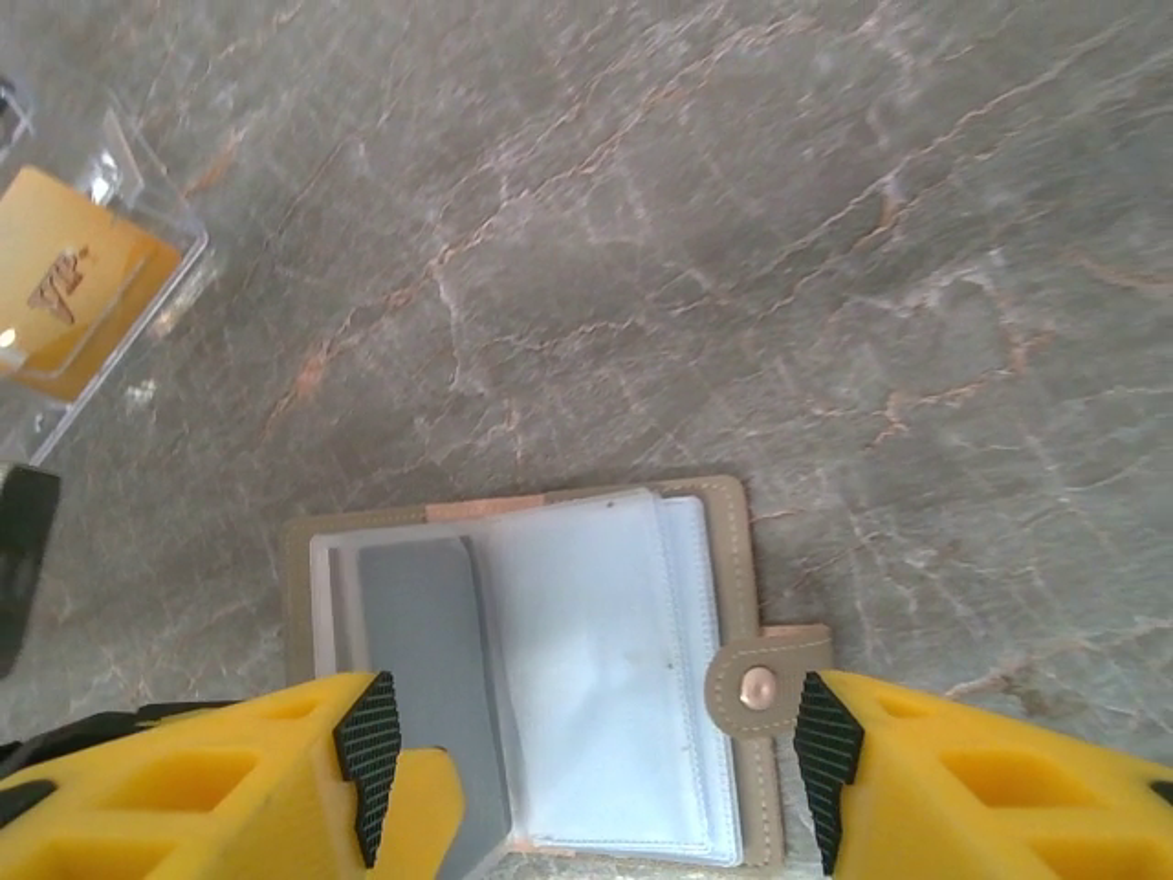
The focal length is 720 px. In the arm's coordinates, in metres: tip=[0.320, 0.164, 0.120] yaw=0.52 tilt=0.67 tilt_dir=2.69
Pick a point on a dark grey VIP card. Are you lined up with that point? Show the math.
Dark grey VIP card: at (422, 604)
Spot straight below the gripper: (756, 600)
Gap right in the image ≈ -0.075 m
Gap up in the image ≈ -0.001 m
Image right, in the arm's axes = (cos(yaw), sin(yaw)) = (cos(0.52), sin(0.52)) = (0.868, 0.497)
Image up, in the arm's axes = (-sin(yaw), cos(yaw)) = (-0.497, 0.868)
Move = gap right × image right + gap up × image up = -0.075 × (0.868, 0.497) + (-0.001) × (-0.497, 0.868) = (-0.065, -0.038) m
New position = tip + move = (0.320, 0.164) + (-0.065, -0.038) = (0.255, 0.126) m
Distance to move = √((-0.065)² + (-0.038)²) = 0.075 m
Lined up (within 0.02 m)? 0.075 ≥ 0.02, so no
